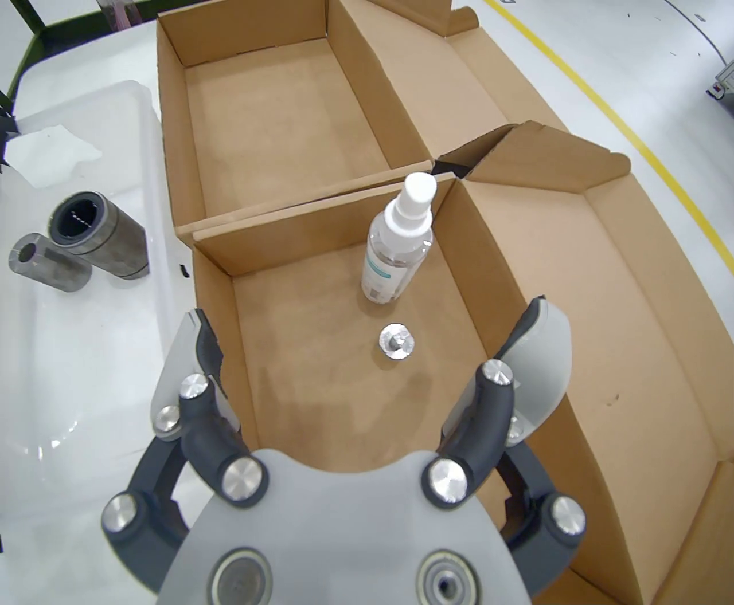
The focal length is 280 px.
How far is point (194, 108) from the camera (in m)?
0.324
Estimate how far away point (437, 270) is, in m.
0.263
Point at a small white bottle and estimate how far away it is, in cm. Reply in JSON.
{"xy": [401, 236], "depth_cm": 14.6}
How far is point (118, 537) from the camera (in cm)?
5.8
